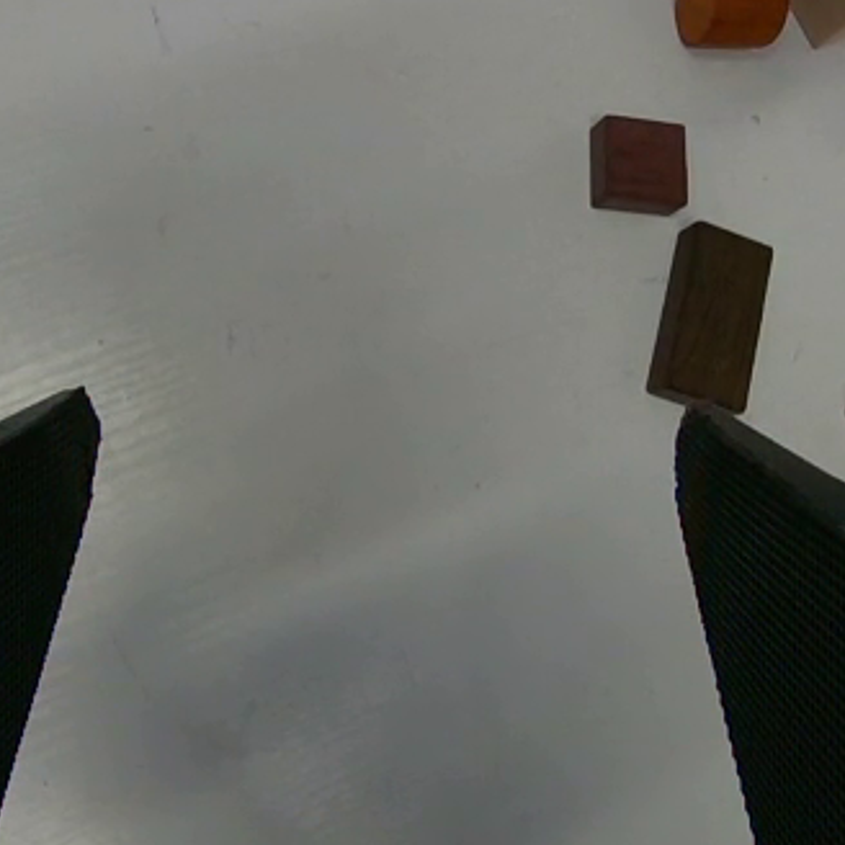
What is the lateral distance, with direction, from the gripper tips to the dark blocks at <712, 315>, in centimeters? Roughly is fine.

right 10

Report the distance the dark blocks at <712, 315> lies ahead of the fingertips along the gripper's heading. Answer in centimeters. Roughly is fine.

12

